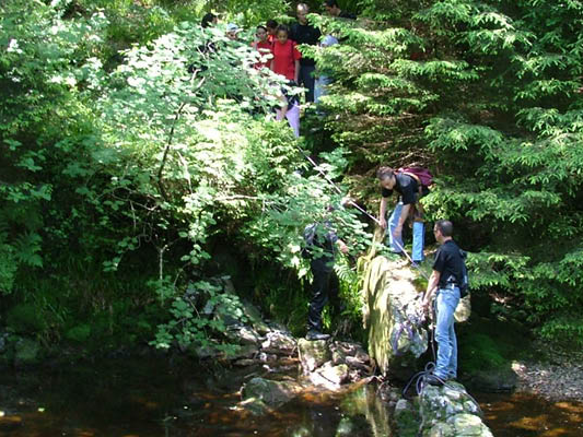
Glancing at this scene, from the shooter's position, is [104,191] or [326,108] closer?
[104,191]

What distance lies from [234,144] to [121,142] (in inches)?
51.0

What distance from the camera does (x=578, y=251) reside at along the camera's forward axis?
8.55 m

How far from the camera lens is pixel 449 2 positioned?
9.18 metres

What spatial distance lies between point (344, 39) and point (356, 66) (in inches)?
51.5

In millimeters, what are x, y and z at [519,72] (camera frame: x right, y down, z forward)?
(2963, -1903, 9045)

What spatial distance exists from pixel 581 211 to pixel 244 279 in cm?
476

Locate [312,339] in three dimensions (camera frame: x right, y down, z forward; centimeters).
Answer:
(27, 158, 919)

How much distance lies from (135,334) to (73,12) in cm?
550

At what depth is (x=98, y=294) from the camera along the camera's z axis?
9.30 metres

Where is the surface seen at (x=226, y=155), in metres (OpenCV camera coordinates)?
(-0.75, -0.73, 8.25)

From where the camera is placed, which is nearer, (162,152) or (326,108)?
(162,152)

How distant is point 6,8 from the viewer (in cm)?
770

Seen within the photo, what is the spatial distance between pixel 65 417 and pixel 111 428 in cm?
55

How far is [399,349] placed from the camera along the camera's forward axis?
26.4 ft

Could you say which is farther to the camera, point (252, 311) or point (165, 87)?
point (252, 311)

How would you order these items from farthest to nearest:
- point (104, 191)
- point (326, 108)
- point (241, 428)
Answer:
point (326, 108), point (104, 191), point (241, 428)

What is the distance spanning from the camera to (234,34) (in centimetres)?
917

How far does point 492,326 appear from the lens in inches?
379

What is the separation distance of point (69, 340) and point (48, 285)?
777 mm

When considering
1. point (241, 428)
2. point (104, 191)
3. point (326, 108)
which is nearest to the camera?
point (241, 428)

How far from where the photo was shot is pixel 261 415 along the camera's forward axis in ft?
24.4

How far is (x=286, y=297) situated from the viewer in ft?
33.0
